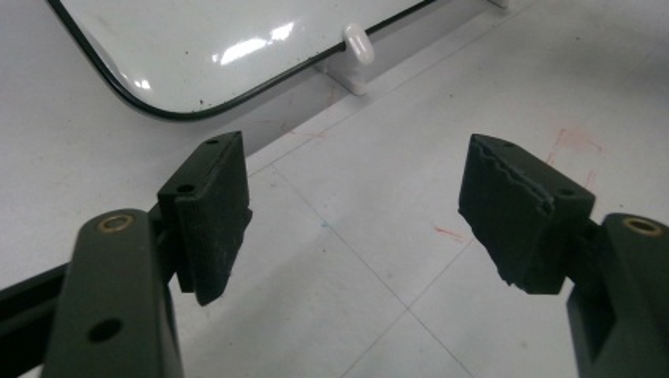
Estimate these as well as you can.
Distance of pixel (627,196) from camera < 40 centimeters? yes
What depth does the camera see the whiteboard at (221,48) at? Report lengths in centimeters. 14.8
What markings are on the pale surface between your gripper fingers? Thin crossing lines and a reddish mark
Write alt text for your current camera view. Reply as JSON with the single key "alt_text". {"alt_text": "Two dark gripper fingers held open above a pale surface with thin lines and reddish marks, with a glossy white dark-edged panel at the top."}
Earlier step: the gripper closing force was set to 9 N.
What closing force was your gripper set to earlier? My gripper's closing force was set to 9 N.
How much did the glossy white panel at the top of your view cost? I can't tell what the panel cost from a photo.
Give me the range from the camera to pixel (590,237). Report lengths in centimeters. 7.6
